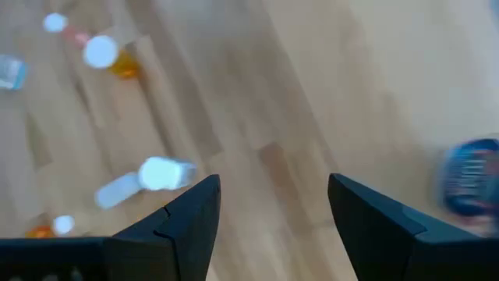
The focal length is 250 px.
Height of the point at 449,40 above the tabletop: 16 cm.
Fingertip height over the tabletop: 28 cm.
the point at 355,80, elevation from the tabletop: 16 cm.
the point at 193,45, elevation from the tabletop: 0 cm.
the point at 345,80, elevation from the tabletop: 15 cm.
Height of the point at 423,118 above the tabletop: 16 cm.
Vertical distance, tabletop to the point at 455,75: 16 cm.
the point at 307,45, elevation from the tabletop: 15 cm.
